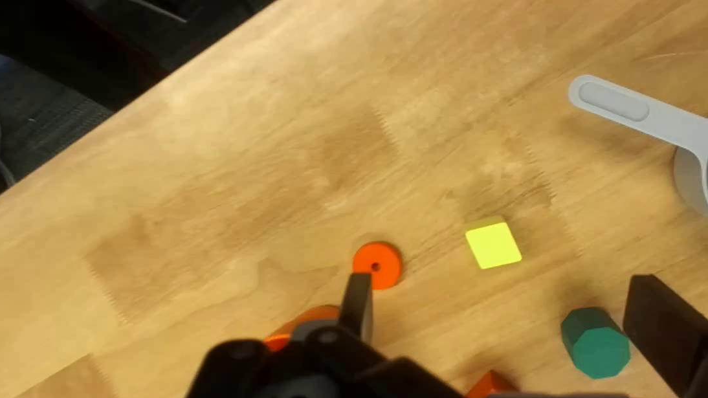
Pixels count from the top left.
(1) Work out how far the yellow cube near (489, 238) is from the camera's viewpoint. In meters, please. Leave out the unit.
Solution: 0.320
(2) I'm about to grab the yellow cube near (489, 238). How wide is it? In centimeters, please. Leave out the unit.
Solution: 2.8
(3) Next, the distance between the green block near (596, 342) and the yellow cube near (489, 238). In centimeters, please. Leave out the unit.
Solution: 10.0
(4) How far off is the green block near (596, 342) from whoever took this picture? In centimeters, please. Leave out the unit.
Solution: 32.0
